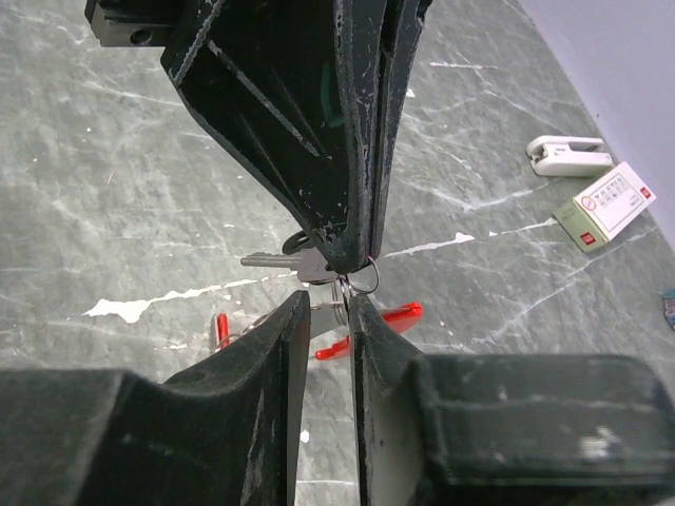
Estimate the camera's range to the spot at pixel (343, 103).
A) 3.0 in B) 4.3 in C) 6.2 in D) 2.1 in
B
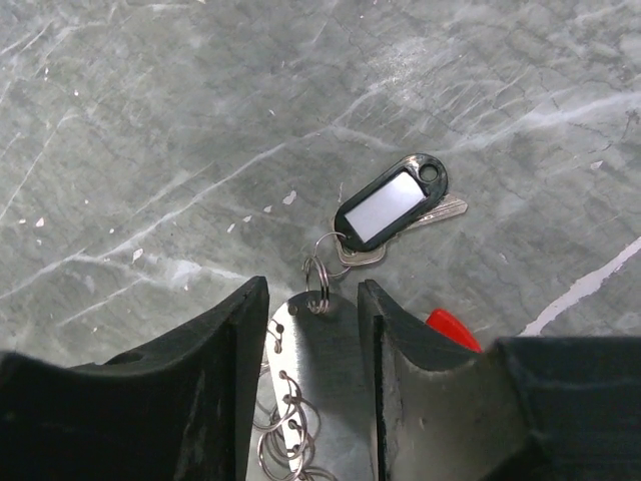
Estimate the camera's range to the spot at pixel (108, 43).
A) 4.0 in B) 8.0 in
B
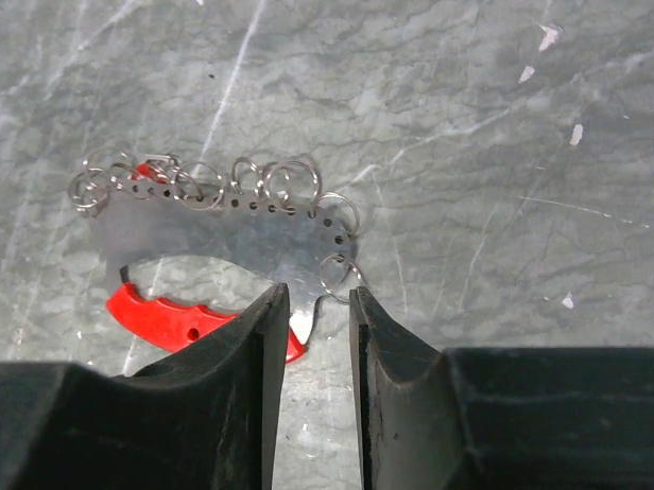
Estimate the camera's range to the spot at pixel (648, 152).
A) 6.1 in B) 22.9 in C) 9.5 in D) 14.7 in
A
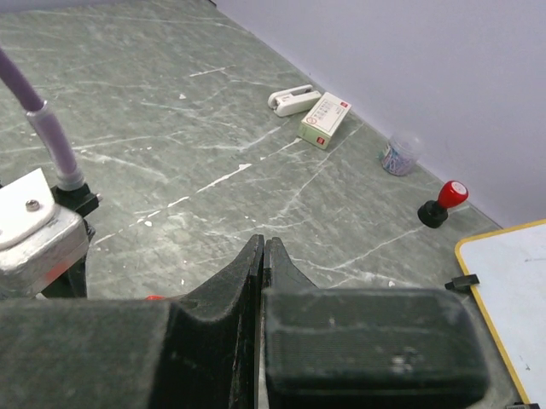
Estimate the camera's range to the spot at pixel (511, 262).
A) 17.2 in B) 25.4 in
A
